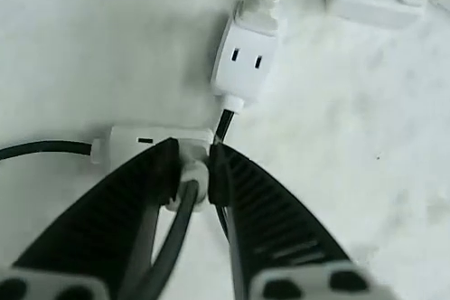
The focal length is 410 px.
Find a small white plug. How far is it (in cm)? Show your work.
Pixel: (248, 45)
Opposite edges: (222, 37), (274, 54)
Size in pixels = √((274 − 222)² + (54 − 37)²) = 55 px
Real size ≈ 2.7 cm
Distance = focal length × real size ÷ size in pixels = 410 × 2.7 ÷ 55 = 20.1 cm
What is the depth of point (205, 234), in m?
0.20
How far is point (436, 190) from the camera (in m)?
0.20
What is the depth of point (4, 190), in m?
0.19
